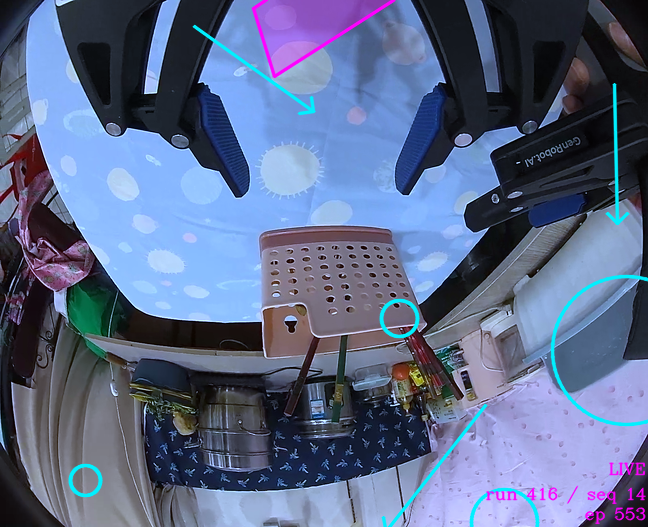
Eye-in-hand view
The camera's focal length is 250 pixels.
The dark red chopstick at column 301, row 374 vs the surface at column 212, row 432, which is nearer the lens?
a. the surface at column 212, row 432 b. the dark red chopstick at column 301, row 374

b. the dark red chopstick at column 301, row 374

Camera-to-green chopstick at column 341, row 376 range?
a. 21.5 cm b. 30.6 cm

a. 21.5 cm

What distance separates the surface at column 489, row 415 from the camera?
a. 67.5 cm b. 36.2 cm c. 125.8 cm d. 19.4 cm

a. 67.5 cm

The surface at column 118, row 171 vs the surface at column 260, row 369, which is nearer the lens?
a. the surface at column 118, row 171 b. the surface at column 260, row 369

a. the surface at column 118, row 171

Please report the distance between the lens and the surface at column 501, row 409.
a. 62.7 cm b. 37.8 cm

a. 62.7 cm

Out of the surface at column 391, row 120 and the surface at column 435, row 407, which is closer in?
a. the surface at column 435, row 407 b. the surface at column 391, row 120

b. the surface at column 391, row 120

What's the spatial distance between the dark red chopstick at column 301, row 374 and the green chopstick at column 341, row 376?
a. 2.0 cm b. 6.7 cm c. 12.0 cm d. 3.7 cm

d. 3.7 cm

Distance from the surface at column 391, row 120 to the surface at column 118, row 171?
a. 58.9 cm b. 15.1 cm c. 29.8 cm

c. 29.8 cm

